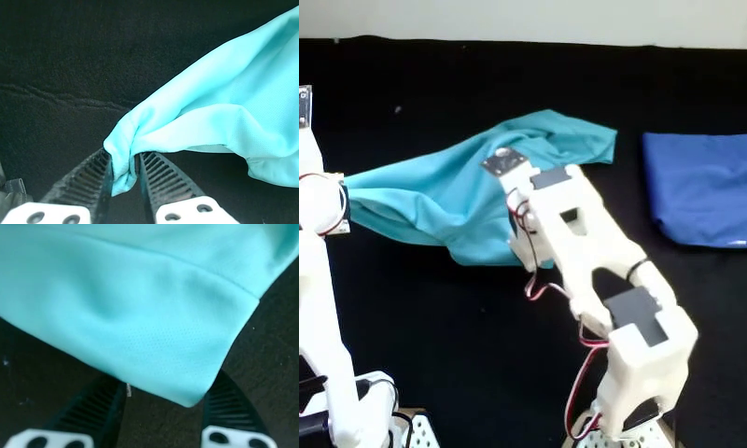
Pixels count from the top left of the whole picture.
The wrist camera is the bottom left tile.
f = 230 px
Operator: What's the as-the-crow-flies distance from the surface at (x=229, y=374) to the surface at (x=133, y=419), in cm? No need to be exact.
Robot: I'd say 7 centimetres.
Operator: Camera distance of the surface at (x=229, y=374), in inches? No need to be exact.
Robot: Around 6 inches.
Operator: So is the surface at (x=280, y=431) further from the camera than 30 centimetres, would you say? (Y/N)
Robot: N
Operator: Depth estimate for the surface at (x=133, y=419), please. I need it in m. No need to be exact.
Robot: The surface at (x=133, y=419) sits about 0.16 metres away.
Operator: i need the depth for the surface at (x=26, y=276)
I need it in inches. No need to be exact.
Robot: The surface at (x=26, y=276) sits about 5 inches away.
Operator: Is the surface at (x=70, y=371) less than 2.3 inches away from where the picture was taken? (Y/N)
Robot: N
